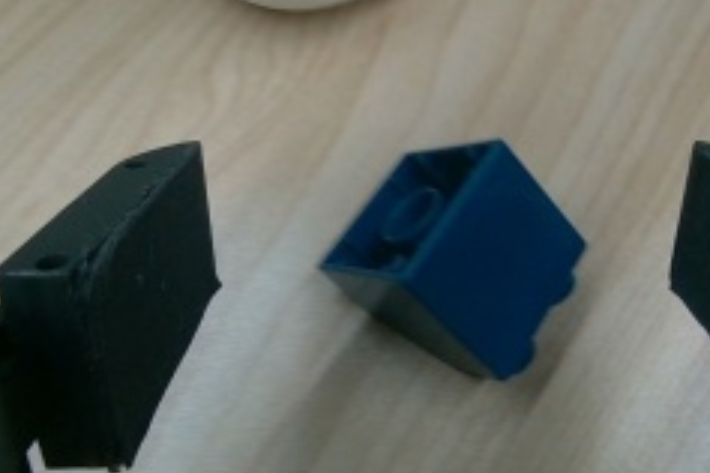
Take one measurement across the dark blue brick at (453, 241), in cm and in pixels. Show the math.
Actual size ≈ 4.2 cm
Endpoints: (381, 187), (547, 311)
Size in the image = √((547 - 381)² + (311 - 187)²) = 207 px
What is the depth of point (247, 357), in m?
0.13
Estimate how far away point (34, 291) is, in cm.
6.8
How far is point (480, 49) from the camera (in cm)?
16.1
